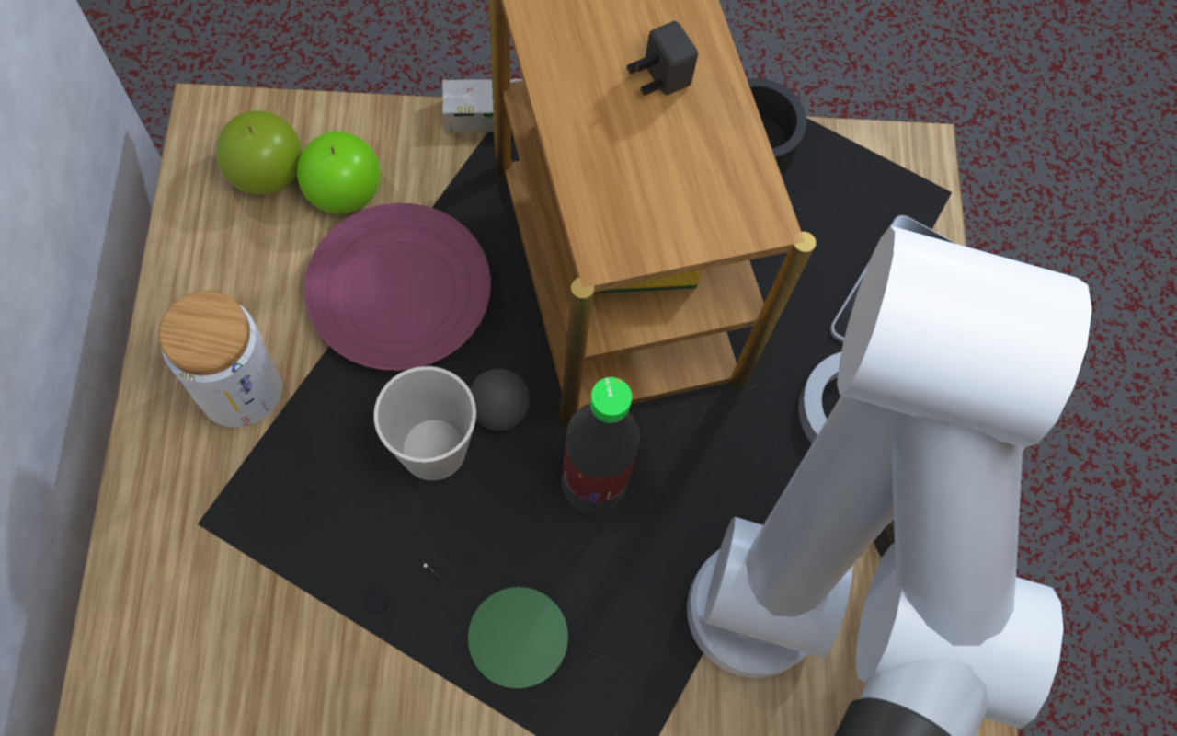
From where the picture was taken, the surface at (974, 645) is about 0.679 m away.
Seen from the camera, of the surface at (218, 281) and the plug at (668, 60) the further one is the surface at (218, 281).
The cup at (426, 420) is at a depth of 1.090 m.
